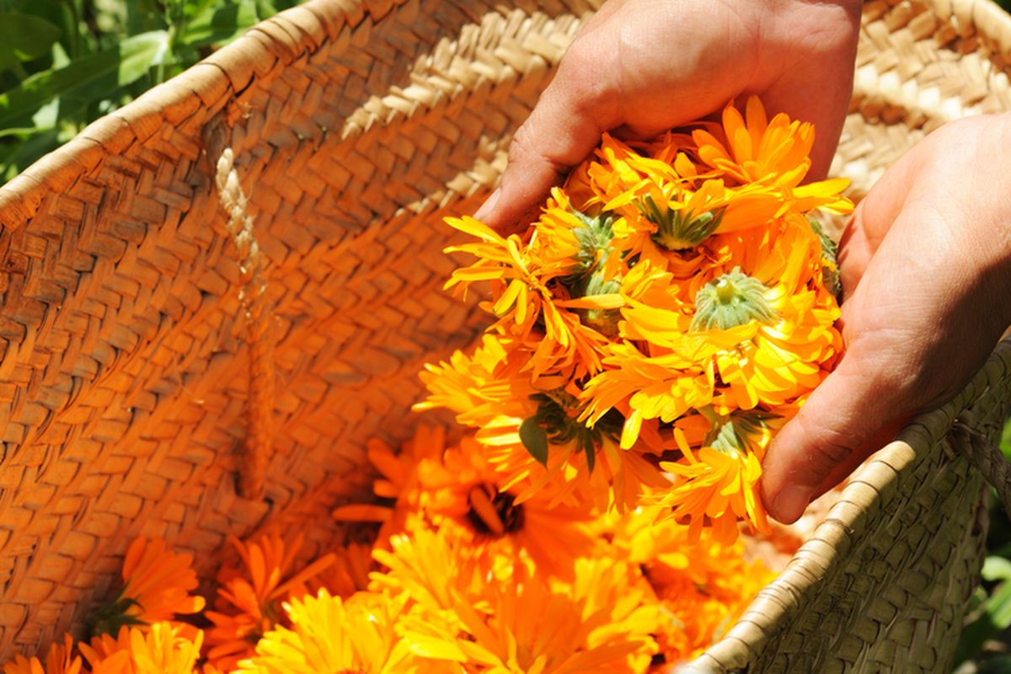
the flower head at pixel 151,588 camera distance - 73.2 centimetres
